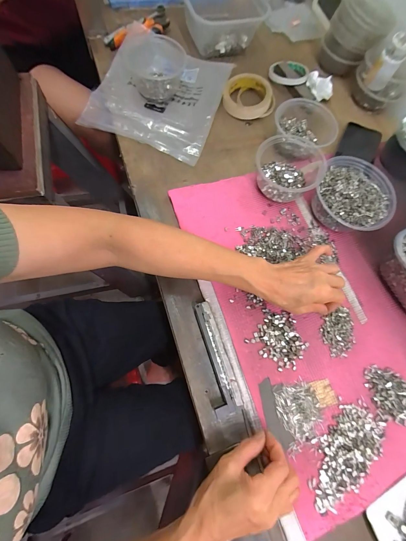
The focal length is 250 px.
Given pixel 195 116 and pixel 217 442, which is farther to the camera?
pixel 195 116

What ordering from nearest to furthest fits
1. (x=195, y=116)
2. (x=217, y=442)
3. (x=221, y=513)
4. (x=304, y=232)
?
(x=221, y=513) < (x=217, y=442) < (x=304, y=232) < (x=195, y=116)

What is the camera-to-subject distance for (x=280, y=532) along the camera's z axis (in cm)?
31.3

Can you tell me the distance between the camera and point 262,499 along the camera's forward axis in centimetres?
24.3

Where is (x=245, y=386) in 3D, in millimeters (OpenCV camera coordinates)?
(61, 165, 349)

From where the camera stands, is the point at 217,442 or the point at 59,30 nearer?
the point at 217,442

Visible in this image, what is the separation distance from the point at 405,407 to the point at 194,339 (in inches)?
12.56

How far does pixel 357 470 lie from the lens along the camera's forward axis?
1.060 feet

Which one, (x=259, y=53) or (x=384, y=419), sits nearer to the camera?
(x=384, y=419)

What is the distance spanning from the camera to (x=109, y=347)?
0.534m

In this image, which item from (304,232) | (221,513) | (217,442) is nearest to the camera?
(221,513)

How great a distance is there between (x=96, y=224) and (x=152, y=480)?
33.25 inches

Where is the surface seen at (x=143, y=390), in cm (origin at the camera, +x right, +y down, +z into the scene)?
(-12.2, 24.5, 50.0)

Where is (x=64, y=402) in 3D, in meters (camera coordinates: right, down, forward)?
(-0.215, 0.205, 0.381)

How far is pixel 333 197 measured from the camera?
1.290 ft

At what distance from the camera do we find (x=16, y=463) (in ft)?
0.805

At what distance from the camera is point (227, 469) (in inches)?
10.66

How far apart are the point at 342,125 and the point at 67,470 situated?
2.711 feet

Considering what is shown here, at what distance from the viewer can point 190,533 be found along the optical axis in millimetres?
252

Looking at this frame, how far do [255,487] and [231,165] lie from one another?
0.471 m

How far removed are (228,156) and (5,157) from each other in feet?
1.294

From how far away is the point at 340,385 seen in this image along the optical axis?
36.2 cm

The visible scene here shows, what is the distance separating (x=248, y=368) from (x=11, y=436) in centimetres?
28.4
